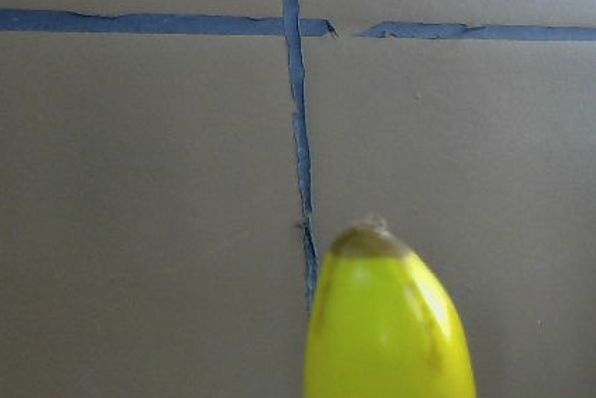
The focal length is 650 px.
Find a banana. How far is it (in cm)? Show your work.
Pixel: (388, 386)
Edge pixels: (307, 344), (465, 344)
Size in pixels = 465 - 307 = 158 px
True size ≈ 3.3 cm
Depth = focal length * true size / size in pixels = 650 * 3.3 / 158 = 13.6 cm
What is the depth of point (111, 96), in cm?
31.2
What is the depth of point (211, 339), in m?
0.33
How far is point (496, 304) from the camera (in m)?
0.42
